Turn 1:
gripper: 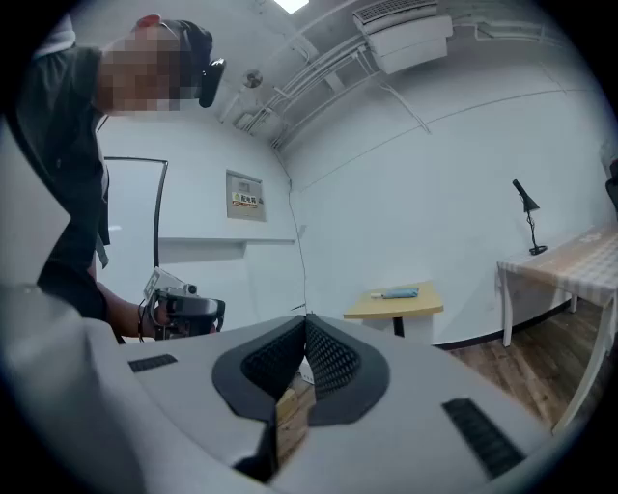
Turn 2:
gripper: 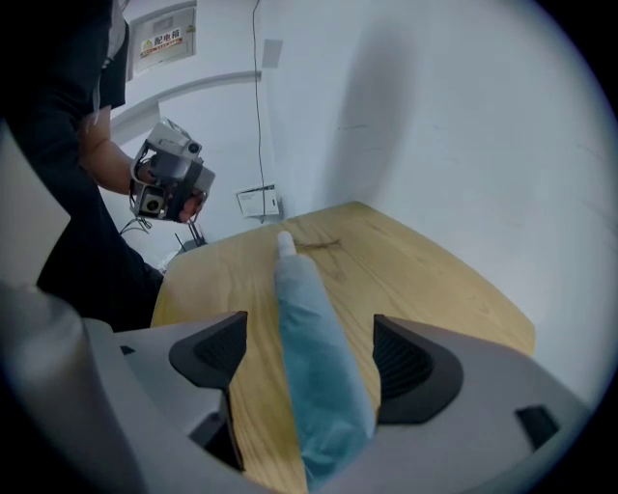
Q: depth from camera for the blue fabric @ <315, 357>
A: 0.11 meters
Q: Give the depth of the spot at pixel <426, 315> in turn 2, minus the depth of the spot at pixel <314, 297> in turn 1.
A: -1.60 meters
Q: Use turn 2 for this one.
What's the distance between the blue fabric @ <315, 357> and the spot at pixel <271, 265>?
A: 0.19 meters
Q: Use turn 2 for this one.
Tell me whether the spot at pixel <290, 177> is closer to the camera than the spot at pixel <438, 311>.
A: No
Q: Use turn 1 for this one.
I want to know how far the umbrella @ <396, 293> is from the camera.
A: 0.88 meters
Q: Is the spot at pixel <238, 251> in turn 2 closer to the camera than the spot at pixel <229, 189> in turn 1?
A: Yes
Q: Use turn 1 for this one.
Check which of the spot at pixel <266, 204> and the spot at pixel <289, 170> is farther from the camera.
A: The spot at pixel <289, 170>
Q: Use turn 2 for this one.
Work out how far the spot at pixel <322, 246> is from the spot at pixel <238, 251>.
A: 0.19 meters
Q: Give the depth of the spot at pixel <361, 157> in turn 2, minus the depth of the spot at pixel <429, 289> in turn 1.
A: -0.41 meters
